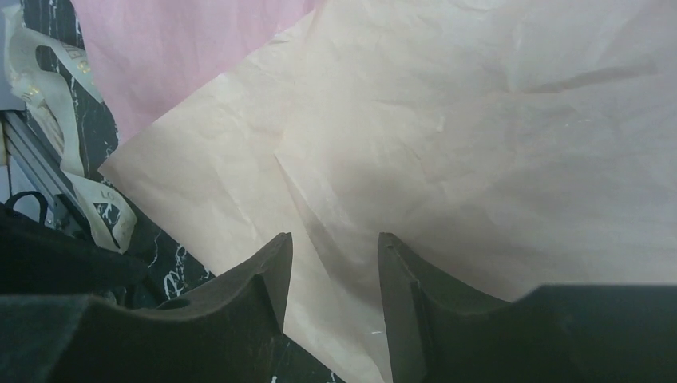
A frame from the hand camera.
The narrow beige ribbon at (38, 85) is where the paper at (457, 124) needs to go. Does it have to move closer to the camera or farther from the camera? farther
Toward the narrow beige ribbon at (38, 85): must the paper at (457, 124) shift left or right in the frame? left
